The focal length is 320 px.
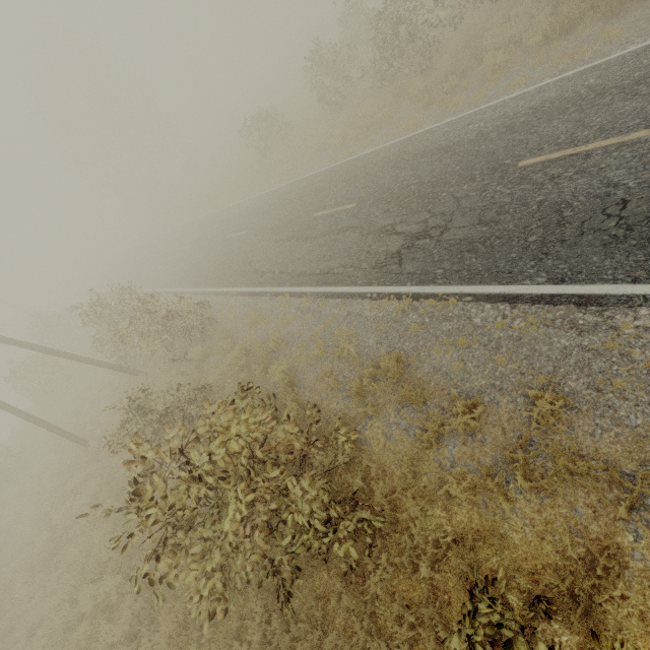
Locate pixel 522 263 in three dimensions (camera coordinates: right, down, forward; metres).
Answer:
(3.87, -1.20, 6.36)

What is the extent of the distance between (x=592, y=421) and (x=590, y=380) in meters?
0.64

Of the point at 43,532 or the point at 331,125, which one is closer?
the point at 43,532

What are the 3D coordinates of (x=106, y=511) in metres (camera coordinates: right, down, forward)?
(-3.25, 2.76, 4.82)

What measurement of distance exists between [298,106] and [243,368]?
83.0 feet

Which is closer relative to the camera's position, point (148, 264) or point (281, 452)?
point (281, 452)

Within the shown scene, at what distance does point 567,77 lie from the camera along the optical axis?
28.5ft

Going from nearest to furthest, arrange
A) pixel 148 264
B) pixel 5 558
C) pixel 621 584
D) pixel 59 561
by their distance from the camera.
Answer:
1. pixel 621 584
2. pixel 59 561
3. pixel 5 558
4. pixel 148 264

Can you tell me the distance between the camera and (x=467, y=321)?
6590 mm

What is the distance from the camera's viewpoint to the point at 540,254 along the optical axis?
6.22m

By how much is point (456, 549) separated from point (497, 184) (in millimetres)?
7709

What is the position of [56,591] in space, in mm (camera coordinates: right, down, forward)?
(-8091, 8030, 9789)

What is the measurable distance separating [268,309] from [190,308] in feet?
10.9

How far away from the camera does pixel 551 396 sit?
15.2 feet

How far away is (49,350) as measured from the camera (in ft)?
41.6

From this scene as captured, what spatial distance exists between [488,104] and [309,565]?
43.7 ft

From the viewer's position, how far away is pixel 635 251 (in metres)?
5.25

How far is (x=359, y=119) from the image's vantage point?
16922 millimetres

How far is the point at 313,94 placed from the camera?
24594 mm

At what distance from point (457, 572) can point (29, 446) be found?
24525mm

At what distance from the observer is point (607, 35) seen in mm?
8797

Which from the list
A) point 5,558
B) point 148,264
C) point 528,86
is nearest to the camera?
point 528,86

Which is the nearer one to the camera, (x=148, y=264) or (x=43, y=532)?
(x=43, y=532)
